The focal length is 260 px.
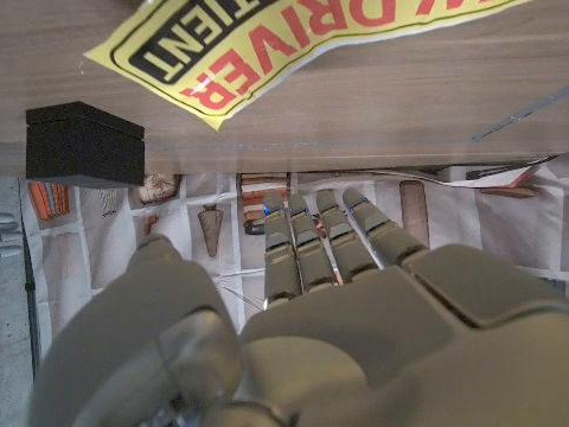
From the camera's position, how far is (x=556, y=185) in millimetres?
578

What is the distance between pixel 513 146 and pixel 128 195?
0.911 m

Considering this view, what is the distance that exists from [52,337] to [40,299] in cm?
11.9

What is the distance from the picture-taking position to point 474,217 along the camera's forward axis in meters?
0.571

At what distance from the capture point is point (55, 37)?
0.608ft

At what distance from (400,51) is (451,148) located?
1.094ft

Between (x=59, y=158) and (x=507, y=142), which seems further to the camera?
(x=507, y=142)

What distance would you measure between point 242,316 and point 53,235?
66.2 cm

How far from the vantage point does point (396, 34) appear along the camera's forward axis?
0.172 m

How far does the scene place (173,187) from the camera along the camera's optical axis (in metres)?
0.749

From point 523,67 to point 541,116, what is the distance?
0.153 m

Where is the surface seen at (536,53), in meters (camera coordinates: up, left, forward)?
(0.108, -0.186, 0.197)

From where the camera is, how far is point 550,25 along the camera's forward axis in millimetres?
168

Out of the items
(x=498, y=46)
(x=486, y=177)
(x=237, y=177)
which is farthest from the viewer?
(x=237, y=177)

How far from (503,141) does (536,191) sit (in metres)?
0.287

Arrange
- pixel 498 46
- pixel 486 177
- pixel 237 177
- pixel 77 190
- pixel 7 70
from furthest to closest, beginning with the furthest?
pixel 77 190 → pixel 237 177 → pixel 486 177 → pixel 7 70 → pixel 498 46

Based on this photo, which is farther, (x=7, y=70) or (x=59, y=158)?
(x=59, y=158)

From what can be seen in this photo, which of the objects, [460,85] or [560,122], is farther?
[560,122]

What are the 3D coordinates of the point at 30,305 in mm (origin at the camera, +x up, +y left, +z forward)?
(-279, 837, 864)

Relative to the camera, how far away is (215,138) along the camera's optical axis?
41.1 cm

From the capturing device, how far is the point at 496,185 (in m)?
0.565

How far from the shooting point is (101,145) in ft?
1.020

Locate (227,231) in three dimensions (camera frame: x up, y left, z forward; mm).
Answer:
(-47, 156, 712)
